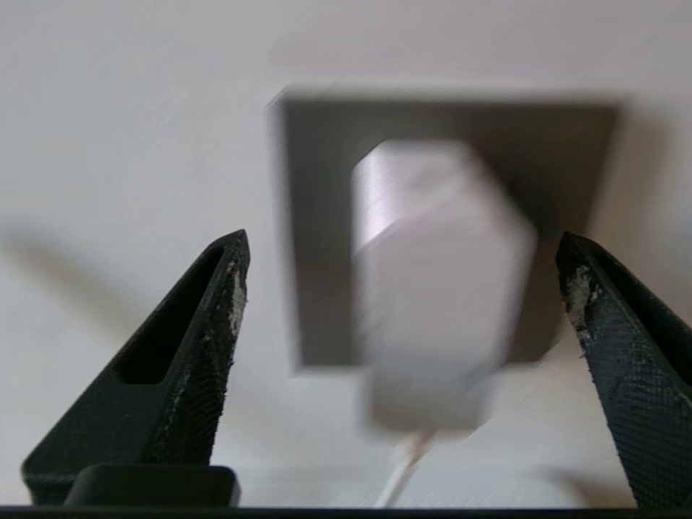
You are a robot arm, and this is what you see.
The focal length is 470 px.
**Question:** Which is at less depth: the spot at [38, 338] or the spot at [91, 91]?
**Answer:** the spot at [91, 91]

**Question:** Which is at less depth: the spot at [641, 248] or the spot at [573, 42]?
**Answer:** the spot at [573, 42]

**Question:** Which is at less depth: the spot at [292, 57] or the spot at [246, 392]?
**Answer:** the spot at [292, 57]

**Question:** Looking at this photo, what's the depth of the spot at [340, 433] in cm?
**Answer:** 19 centimeters

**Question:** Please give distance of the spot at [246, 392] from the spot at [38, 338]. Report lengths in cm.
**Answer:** 7 centimeters

